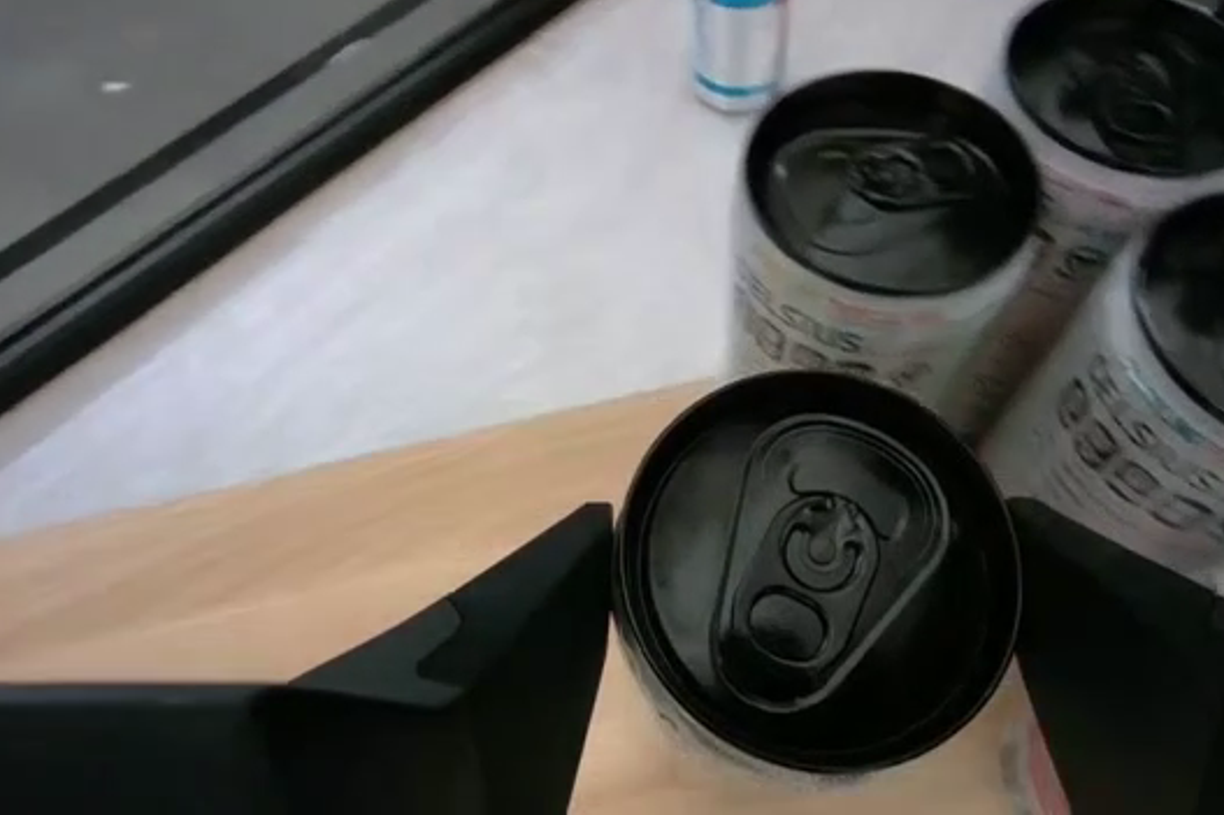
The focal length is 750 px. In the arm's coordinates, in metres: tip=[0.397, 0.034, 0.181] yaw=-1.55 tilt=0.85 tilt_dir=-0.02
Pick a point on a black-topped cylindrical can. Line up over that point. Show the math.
Black-topped cylindrical can: pixel (814, 558)
Going straight down, the gripper lands at: (791, 535)
Gap right in the image: about 0.001 m
Gap up in the image: about -0.006 m
Image right, in the arm's axes = (cos(yaw), sin(yaw)) = (cos(-1.55), sin(-1.55)) = (0.021, -1.000)
Image up, in the arm's axes = (-sin(yaw), cos(yaw)) = (1.000, 0.021)
Move = gap right * image right + gap up * image up = 0.001 * (0.021, -1.000) + (-0.006) * (1.000, 0.021) = (-0.006, -0.001) m
Goal = tip + move = (0.397, 0.034) + (-0.006, -0.001) = (0.391, 0.033) m
Length of the move = sqrt((-0.006)^2 + (-0.001)^2) = 0.006 m
Lined up to begin with (within 0.02 m)? 0.006 < 0.02, so yes
